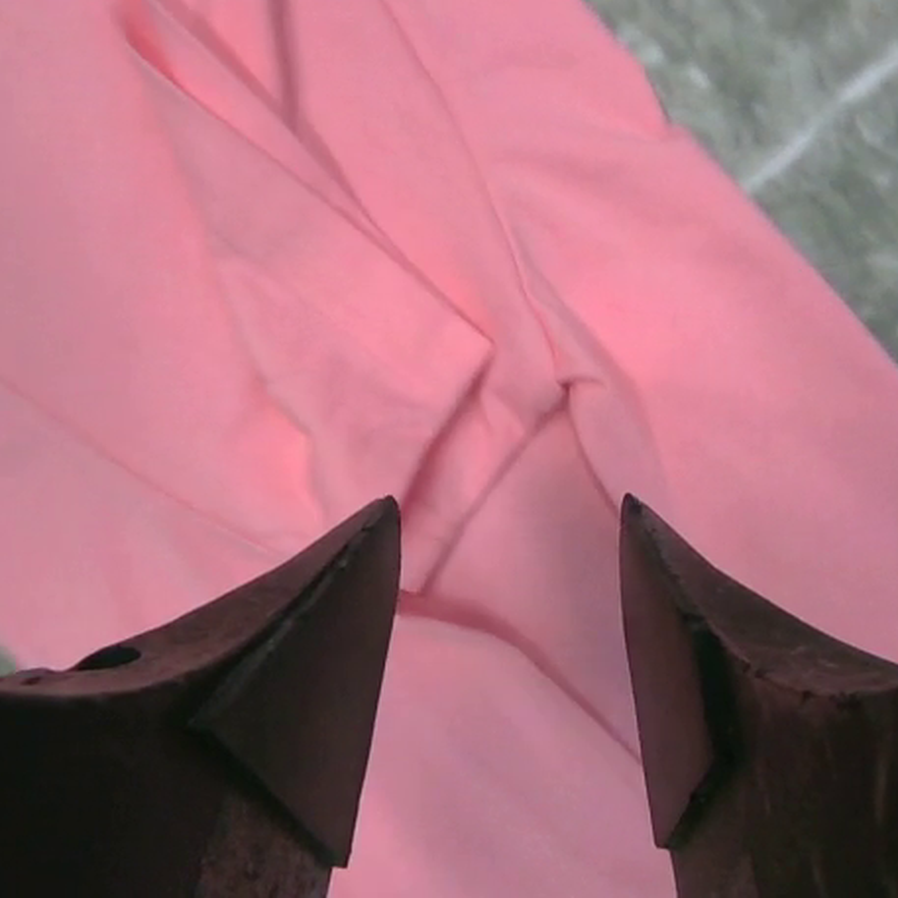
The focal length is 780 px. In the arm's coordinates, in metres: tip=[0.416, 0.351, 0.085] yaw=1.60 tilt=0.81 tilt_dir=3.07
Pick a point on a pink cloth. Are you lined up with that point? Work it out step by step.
Pink cloth: pixel (276, 240)
Spot straight below the gripper: (491, 470)
Gap right in the picture ≈ -0.058 m
Gap up in the picture ≈ 0.063 m
Picture right, in the arm's axes = (cos(yaw), sin(yaw)) = (cos(1.60), sin(1.60)) = (-0.029, 1.000)
Picture up, in the arm's axes = (-sin(yaw), cos(yaw)) = (-1.000, -0.029)
Move = gap right * picture right + gap up * picture up = -0.058 * (-0.029, 1.000) + 0.063 * (-1.000, -0.029) = (-0.061, -0.060) m
Goal = tip + move = (0.416, 0.351) + (-0.061, -0.060) = (0.355, 0.291) m
Distance to move = sqrt((-0.061)^2 + (-0.060)^2) = 0.086 m
Lined up (within 0.02 m)? 0.086 >= 0.02, so no
